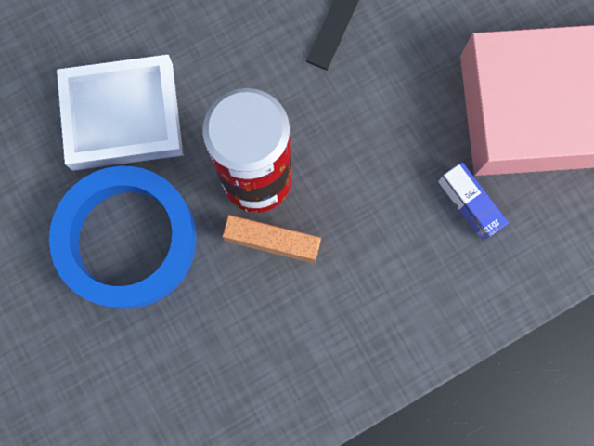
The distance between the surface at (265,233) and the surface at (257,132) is 11.9 cm.
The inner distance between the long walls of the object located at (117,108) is 6.1 cm.
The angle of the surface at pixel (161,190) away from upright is 90 deg.
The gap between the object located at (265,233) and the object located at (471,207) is 10.4 cm.
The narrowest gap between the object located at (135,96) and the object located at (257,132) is 3.6 cm.
